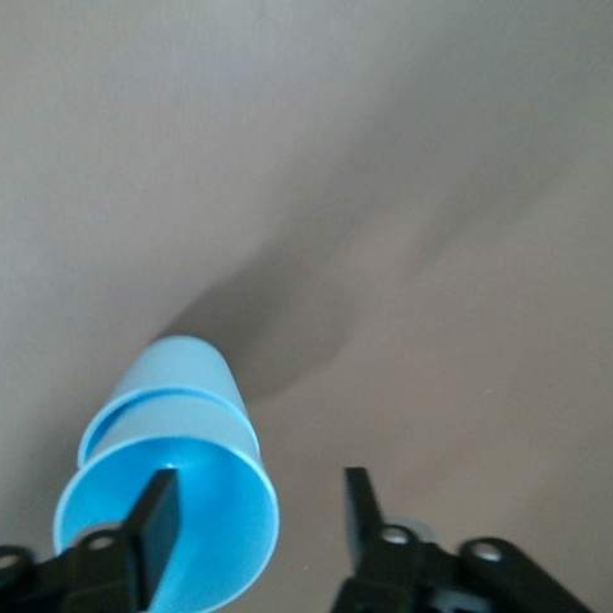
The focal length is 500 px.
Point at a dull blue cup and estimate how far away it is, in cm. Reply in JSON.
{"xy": [174, 414], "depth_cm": 17.9}
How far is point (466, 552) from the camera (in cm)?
10.6
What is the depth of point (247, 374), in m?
0.302
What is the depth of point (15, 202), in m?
0.251
